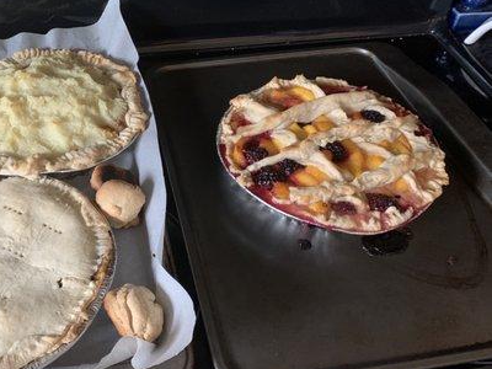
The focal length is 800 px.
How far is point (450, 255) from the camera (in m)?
0.774
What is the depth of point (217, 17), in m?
0.904
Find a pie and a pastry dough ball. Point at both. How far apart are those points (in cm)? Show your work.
Pie: at (331, 154), depth ≈ 80.8 cm
Pastry dough ball: at (134, 311), depth ≈ 68.2 cm
Gap across the image ≈ 24.0 cm
Depth gap = 80.8 - 68.2 = 12.6 cm
Straight-line distance = √(gap across the image² + depth gap²) = √(24.0² + 12.6²) = 27.1 cm
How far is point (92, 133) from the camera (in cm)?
82.9
